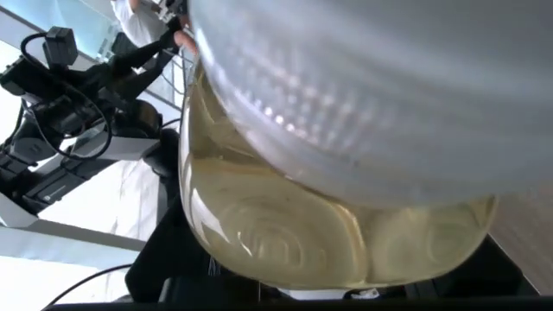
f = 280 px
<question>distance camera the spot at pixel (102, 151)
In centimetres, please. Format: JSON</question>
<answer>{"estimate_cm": 45.1}</answer>
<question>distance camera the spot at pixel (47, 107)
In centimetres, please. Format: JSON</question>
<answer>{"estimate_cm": 40.0}</answer>
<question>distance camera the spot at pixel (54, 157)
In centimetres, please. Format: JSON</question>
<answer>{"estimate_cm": 45.8}</answer>
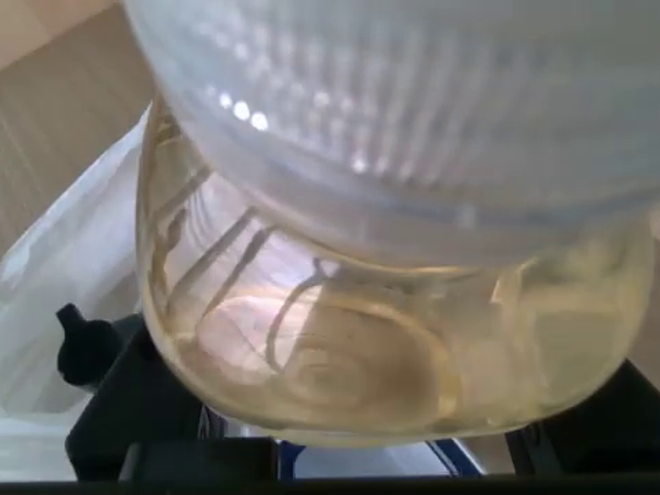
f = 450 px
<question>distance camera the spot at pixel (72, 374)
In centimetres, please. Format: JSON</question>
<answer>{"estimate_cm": 19.9}</answer>
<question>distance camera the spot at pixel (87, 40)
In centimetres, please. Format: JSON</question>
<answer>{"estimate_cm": 55.1}</answer>
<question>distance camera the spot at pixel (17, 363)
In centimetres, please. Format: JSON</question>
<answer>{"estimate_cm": 31.0}</answer>
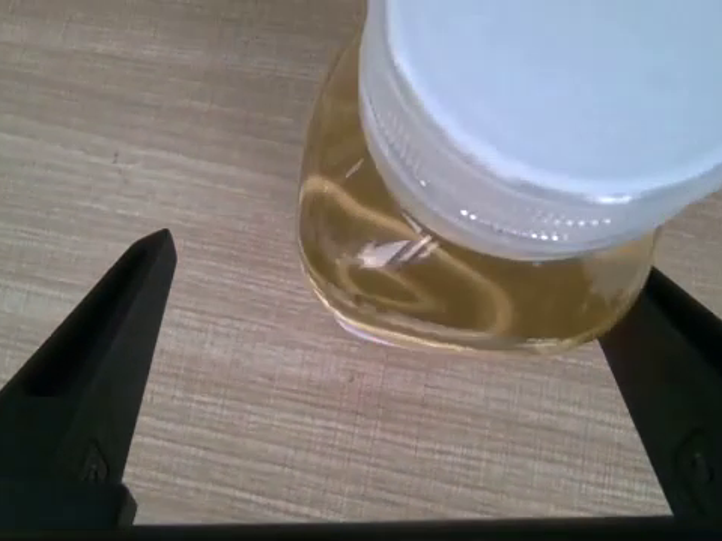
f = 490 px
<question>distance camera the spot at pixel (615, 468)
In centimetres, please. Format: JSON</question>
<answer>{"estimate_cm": 20.6}</answer>
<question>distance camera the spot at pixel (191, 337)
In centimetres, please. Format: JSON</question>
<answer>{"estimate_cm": 20.8}</answer>
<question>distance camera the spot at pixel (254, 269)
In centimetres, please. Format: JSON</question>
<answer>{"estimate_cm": 21.4}</answer>
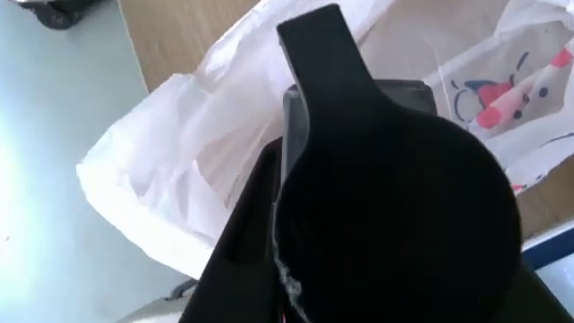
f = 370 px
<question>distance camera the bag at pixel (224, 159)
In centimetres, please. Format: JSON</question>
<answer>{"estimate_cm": 30.8}</answer>
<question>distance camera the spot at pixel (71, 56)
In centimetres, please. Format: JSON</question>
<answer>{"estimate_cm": 168.4}</answer>
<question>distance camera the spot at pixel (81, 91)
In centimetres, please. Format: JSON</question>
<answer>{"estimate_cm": 158.7}</answer>
